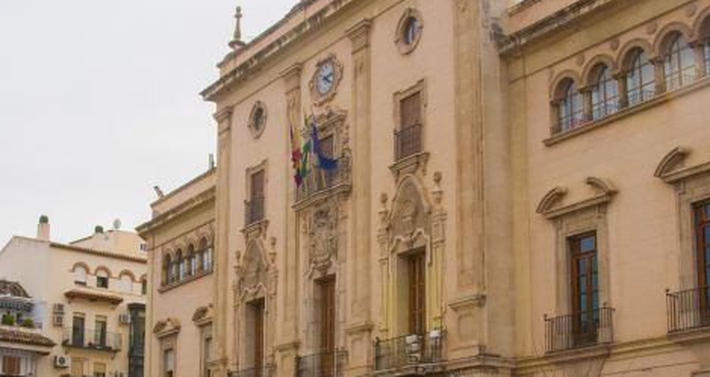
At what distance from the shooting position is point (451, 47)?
34.4 metres

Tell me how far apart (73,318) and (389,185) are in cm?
3413

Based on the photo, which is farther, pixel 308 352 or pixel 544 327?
pixel 308 352

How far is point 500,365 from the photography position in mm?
31336

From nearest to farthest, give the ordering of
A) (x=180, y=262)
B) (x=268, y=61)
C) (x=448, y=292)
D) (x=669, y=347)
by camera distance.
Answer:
(x=669, y=347), (x=448, y=292), (x=268, y=61), (x=180, y=262)

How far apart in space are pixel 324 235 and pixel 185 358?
42.5ft

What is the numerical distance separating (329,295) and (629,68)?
485 inches

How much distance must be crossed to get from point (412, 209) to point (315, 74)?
301 inches

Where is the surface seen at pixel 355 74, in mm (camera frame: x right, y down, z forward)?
(-15, -3295, 38620)

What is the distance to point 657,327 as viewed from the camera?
92.6 ft

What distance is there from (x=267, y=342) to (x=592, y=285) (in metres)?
13.7

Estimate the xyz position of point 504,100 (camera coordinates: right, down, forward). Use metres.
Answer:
(3.75, -2.20, 33.65)

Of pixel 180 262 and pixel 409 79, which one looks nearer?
pixel 409 79

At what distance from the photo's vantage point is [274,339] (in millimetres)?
40380

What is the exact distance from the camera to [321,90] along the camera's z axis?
1580 inches

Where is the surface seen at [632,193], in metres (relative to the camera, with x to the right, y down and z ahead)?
(6.09, 0.11, 29.59)

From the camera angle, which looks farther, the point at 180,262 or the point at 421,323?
the point at 180,262

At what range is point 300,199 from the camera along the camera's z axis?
39.9 meters

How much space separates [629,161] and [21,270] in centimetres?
4576

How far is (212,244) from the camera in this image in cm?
4897

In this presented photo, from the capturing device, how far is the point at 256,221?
42466 millimetres

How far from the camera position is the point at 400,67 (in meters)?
36.5

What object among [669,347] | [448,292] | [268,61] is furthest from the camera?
[268,61]
